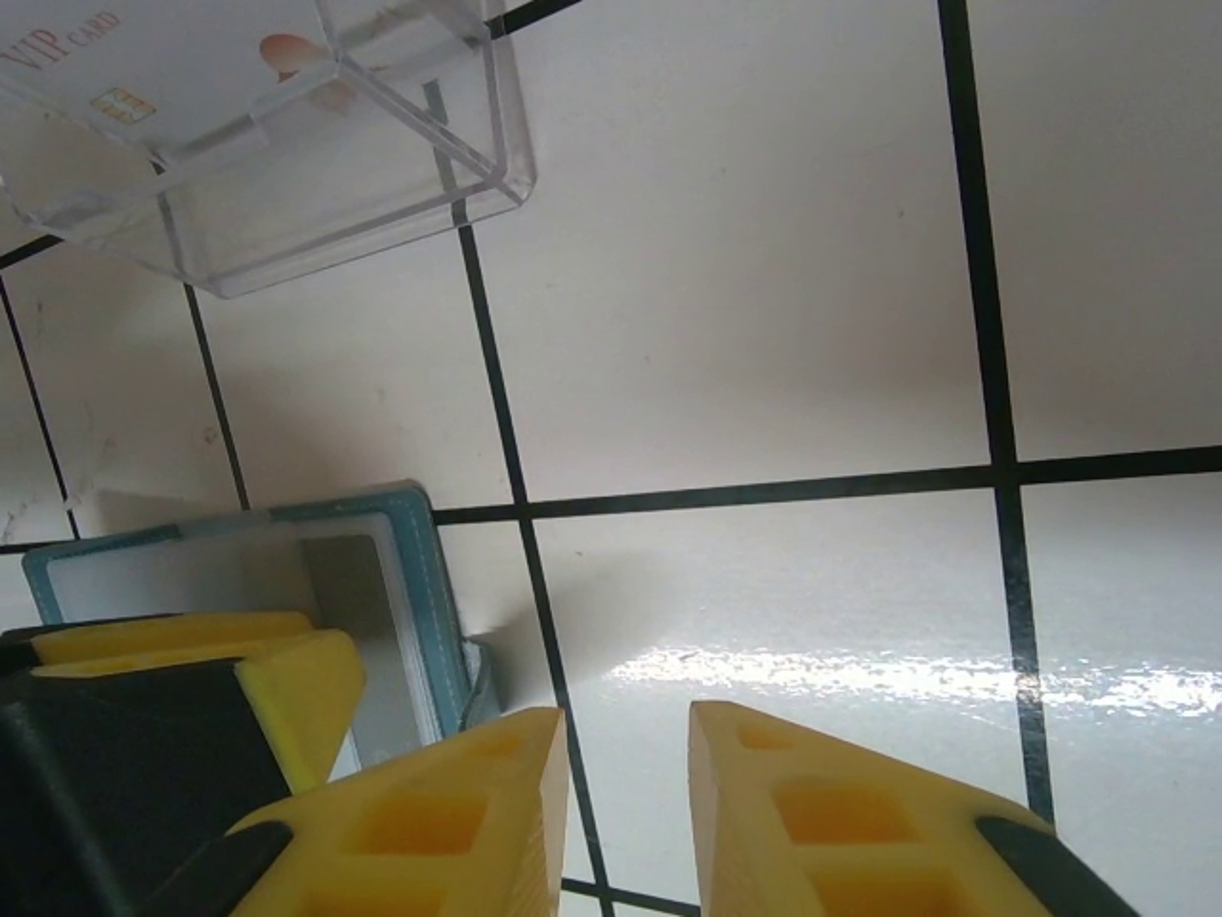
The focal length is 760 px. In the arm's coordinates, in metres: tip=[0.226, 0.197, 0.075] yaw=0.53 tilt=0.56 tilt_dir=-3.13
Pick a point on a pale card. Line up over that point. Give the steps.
Pale card: at (115, 77)
Going straight down, the gripper lands at: (781, 582)
Error right in the picture ~ -0.129 m
Error up in the picture ~ 0.103 m
Picture right, in the arm's axes = (cos(yaw), sin(yaw)) = (cos(0.53), sin(0.53)) = (0.863, 0.506)
Picture up, in the arm's axes = (-sin(yaw), cos(yaw)) = (-0.506, 0.863)
Move = error right * picture right + error up * picture up = -0.129 * (0.863, 0.506) + 0.103 * (-0.506, 0.863) = (-0.163, 0.024) m
Goal = tip + move = (0.226, 0.197) + (-0.163, 0.024) = (0.063, 0.221) m
Distance to move = sqrt((-0.163)**2 + 0.024**2) = 0.165 m
Lined up already (within 0.02 m)? 0.165 >= 0.02, so no
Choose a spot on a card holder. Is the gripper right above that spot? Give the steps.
Card holder: at (430, 554)
Going straight down, the gripper lands at: (781, 582)
Error right in the picture ~ -0.087 m
Error up in the picture ~ -0.005 m (measured parallel to the ground, though from here the point appears above the landing spot)
Picture right, in the arm's axes = (cos(yaw), sin(yaw)) = (cos(0.53), sin(0.53)) = (0.863, 0.506)
Picture up, in the arm's axes = (-sin(yaw), cos(yaw)) = (-0.506, 0.863)
Move = error right * picture right + error up * picture up = -0.087 * (0.863, 0.506) + (-0.005) * (-0.506, 0.863) = (-0.073, -0.048) m
Goal = tip + move = (0.226, 0.197) + (-0.073, -0.048) = (0.153, 0.149) m
Distance to move = sqrt((-0.073)**2 + (-0.048)**2) = 0.087 m
Lined up (within 0.02 m)? 0.087 >= 0.02, so no
